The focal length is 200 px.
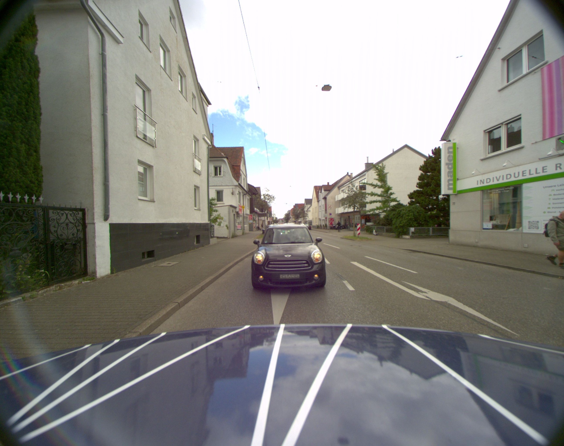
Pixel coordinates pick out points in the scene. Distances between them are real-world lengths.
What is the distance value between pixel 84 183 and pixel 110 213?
997 millimetres

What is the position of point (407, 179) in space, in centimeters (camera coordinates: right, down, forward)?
(1846, -686, 2954)

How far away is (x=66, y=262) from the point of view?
485cm

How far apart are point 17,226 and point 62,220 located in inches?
41.0

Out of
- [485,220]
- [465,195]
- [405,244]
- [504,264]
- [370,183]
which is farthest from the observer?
[370,183]

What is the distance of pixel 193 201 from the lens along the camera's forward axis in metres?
11.3

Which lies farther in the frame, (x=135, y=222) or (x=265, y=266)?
(x=135, y=222)

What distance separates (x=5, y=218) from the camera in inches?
148

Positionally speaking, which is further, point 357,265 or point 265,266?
point 357,265

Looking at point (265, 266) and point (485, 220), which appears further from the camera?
point (485, 220)

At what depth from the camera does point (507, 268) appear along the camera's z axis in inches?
270

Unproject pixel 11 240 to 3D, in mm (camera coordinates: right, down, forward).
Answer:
(-5353, 297, 3905)

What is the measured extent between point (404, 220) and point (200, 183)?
16718 millimetres

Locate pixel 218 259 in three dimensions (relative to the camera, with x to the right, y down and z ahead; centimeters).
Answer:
(-300, 158, 925)

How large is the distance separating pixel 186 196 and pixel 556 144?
1607cm

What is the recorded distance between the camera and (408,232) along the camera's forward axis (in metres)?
17.0

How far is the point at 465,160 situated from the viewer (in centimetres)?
1148

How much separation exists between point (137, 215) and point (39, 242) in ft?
9.10

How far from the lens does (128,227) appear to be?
640 cm

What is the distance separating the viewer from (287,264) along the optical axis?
425 cm

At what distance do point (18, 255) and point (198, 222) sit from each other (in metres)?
8.20

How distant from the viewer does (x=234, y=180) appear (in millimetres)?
22494

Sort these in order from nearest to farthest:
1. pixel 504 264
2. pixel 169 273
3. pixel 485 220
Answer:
pixel 169 273
pixel 504 264
pixel 485 220
